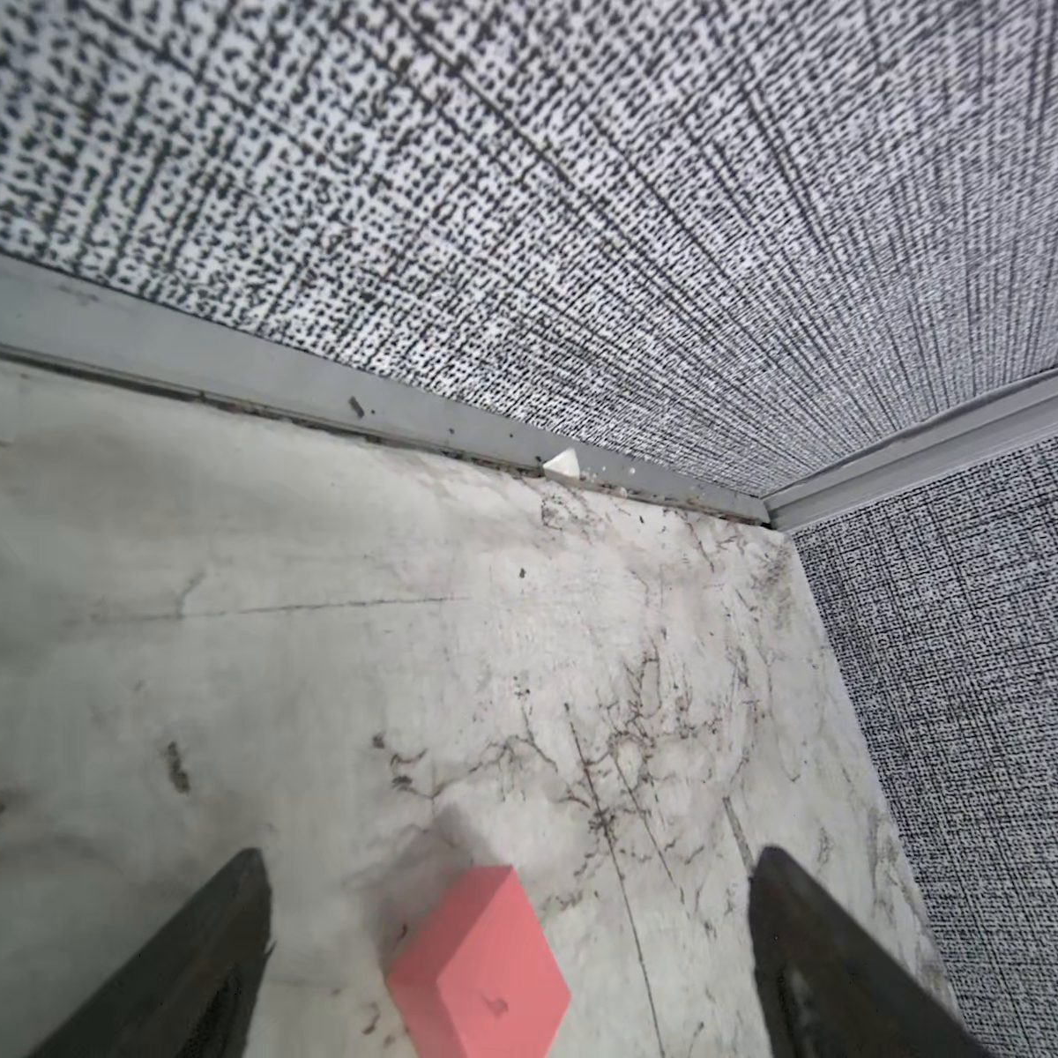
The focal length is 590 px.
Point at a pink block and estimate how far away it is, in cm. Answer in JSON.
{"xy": [482, 971], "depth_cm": 11.4}
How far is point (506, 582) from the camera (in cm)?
18.3
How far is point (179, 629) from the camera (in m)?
0.106
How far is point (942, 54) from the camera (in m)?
0.162
